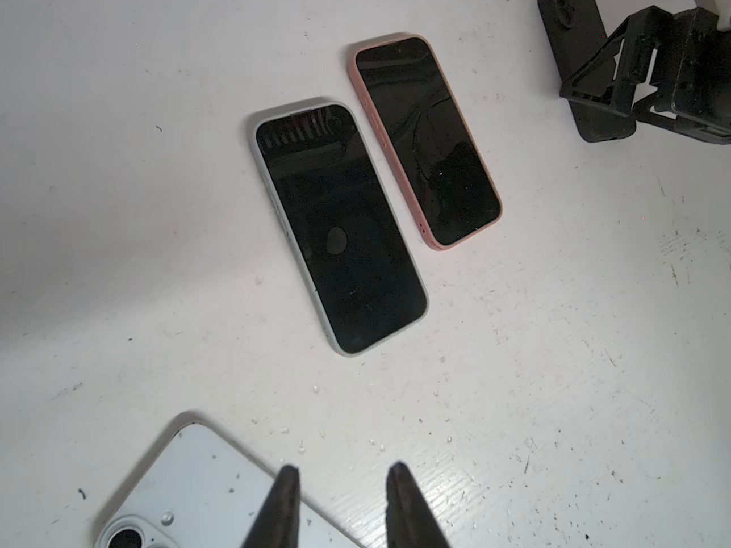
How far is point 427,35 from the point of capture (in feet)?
1.030

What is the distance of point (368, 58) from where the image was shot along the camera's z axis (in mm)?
271

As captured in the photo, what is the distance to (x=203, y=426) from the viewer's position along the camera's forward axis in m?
0.197

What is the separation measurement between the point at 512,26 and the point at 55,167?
1.241 ft

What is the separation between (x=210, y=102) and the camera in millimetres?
231

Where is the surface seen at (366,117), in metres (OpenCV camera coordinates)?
(0.000, -0.106, 0.277)

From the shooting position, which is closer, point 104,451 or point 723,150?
point 104,451

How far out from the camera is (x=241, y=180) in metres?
0.232

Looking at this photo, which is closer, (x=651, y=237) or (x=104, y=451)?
(x=104, y=451)

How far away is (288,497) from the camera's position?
0.081 m

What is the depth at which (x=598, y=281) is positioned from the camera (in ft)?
1.132

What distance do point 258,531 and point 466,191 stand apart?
258mm

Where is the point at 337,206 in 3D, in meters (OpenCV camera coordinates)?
(-0.019, -0.040, 0.245)

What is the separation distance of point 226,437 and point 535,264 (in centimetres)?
25.6

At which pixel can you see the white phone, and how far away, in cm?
(200, 497), 19.2 cm

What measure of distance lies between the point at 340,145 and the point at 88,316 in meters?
0.172

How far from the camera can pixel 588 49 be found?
0.382 meters

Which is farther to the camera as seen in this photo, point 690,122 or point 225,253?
point 690,122
